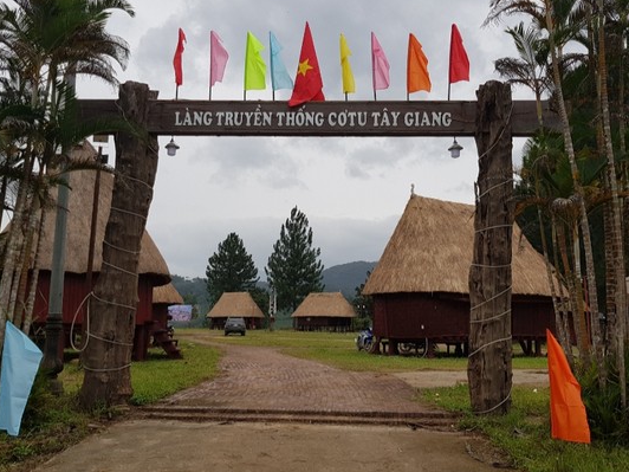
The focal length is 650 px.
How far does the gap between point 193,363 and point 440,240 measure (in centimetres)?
1038

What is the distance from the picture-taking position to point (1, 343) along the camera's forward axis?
7.29m

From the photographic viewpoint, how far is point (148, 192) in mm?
9190

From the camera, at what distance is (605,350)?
7.34 m

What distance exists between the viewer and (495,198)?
876cm

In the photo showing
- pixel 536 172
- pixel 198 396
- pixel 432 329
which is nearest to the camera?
pixel 536 172

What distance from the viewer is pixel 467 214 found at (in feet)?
85.5

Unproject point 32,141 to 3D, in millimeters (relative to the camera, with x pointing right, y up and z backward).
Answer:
(-3204, 1077, -7357)

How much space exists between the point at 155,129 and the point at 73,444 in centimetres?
434

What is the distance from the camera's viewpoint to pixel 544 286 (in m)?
22.8

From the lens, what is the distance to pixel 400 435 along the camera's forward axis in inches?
308

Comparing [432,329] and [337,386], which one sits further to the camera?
[432,329]

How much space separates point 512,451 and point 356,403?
3518mm

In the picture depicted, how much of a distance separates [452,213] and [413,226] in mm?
2239

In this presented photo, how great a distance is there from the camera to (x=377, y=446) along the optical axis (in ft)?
23.5

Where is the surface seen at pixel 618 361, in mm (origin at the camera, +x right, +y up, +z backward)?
(3164, -1300, -6730)

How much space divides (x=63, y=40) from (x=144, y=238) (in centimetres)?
1325

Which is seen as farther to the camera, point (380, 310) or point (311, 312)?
point (311, 312)

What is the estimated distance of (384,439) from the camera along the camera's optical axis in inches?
297

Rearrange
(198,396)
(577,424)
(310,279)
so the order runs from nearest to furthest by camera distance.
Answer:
(577,424) → (198,396) → (310,279)

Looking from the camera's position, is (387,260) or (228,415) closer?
(228,415)

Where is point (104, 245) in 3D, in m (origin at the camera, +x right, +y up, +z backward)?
(-2.92, -0.13, -9.06)

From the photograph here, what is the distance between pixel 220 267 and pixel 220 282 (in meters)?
1.83
